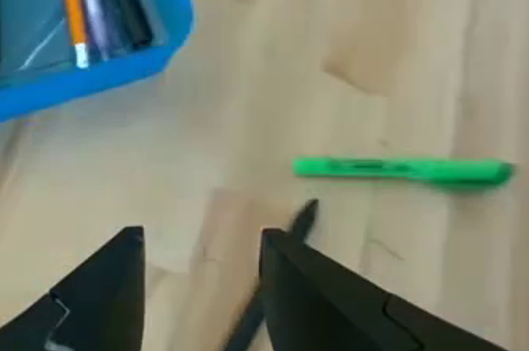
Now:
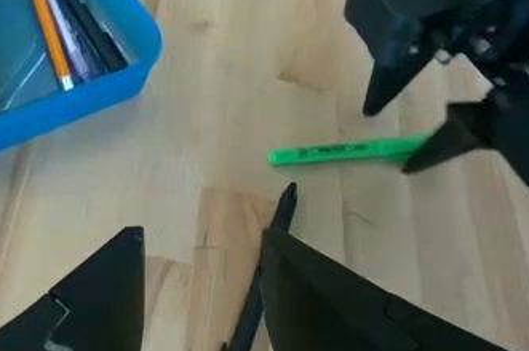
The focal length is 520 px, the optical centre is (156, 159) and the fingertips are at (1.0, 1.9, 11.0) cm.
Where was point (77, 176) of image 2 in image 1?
[77, 160]
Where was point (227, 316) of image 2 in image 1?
[214, 339]
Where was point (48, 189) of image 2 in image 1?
[44, 171]
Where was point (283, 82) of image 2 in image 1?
[329, 76]
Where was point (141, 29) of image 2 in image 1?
out of view
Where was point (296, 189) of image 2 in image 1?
[317, 205]
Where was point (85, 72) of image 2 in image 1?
[103, 41]
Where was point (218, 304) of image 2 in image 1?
[207, 325]
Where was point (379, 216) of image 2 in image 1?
[407, 248]
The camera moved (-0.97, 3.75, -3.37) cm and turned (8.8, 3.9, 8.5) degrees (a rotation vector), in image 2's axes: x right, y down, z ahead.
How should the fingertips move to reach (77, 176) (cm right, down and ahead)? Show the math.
Same point in image 1: (77, 160)
Lens distortion: small
Without the rotation = (77, 160) rotated by (-8.8, -3.9, -8.5) degrees = (46, 256)
Disparity in y = 256 - 176 = 80 px
Pixels from centre = 256 - 159 = 97 px
Depth = (focal length × move down - pixels from centre × move ahead) / disparity = (520 × 3.75 - 97 × (-3.37)) / 80 = (1950 - (-326.89)) / 80 = 2276.89 / 80 = 28.5 cm
Right of the camera = (x - centre x) × depth / focal length = (77 - 156) × 28.5 / 520 = -4.3 cm
Down from the camera = (y - centre y) × depth / focal length = (176 - 159) × 28.5 / 520 = 0.9 cm
From the fingertips = (right, down, depth) - fingertips = (-4.3, 0.9, 28.5) - (1.0, 1.9, 11.0) = (-5.3, -1.0, 17.5) cm
Would closing now pinch that exact spot? no
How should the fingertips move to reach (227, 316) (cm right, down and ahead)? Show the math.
Same point in image 1: (214, 339)
Lens distortion: small
Without the rotation = (214, 339) rotated by (-8.8, -3.9, -8.5) degrees = (215, 423)
Disparity in y = 423 - 316 = 107 px
Pixels from centre = 423 - 159 = 264 px
Depth = (focal length × move down - pixels from centre × move ahead) / disparity = (520 × 3.75 - 264 × (-3.37)) / 107 = (1950 - (-889.68)) / 107 = 2839.68 / 107 = 26.5 cm
Right of the camera = (x - centre x) × depth / focal length = (227 - 156) × 26.5 / 520 = 3.6 cm
Down from the camera = (y - centre y) × depth / focal length = (316 - 159) × 26.5 / 520 = 8.0 cm
From the fingertips = (right, down, depth) - fingertips = (3.6, 8.0, 26.5) - (1.0, 1.9, 11.0) = (2.6, 6.1, 15.5) cm
Would closing now pinch that exact spot? no
